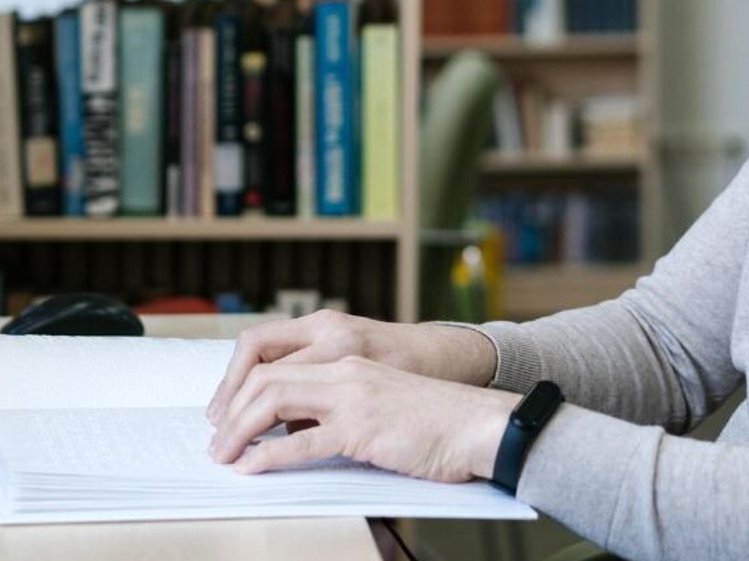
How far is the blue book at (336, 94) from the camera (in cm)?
260.9
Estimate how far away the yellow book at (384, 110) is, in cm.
261.9
